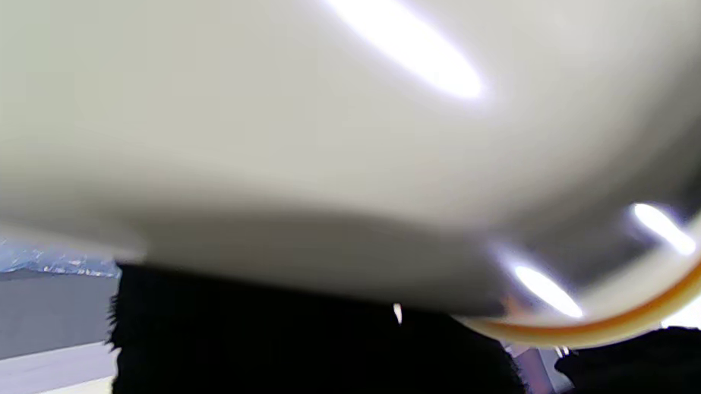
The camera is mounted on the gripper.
Input: Find the distance between pixel column 106, row 360 and the camera.
Output: Approx. 39.6 centimetres
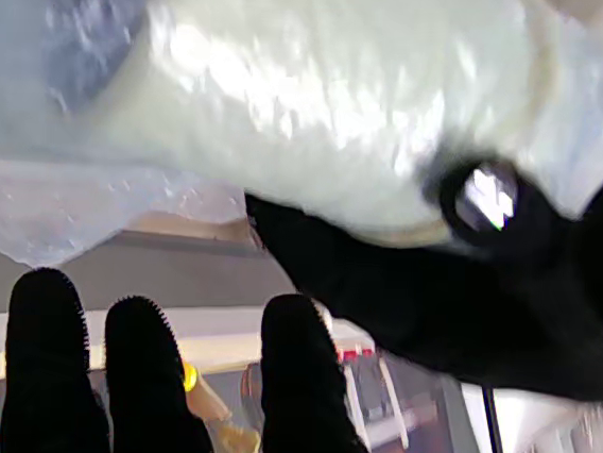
Input: Find the distance between pixel column 454, row 419 and the camera.
Output: Approx. 115.9 centimetres
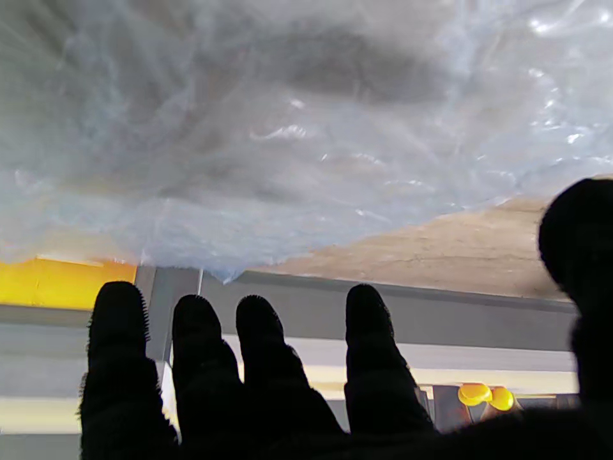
Input: Find the distance between pixel column 320, row 292 and the camera.
Output: Approx. 48.7 centimetres
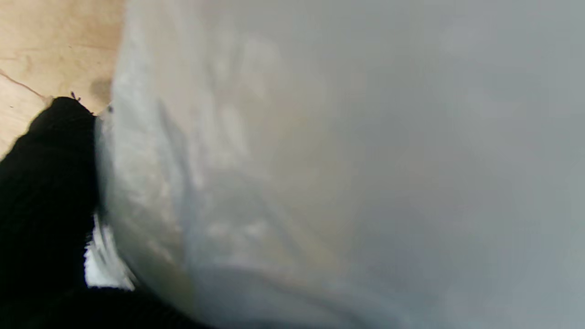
Input: Find the distance between pixel column 46, row 28 and the camera.
Output: Approx. 7.8 centimetres
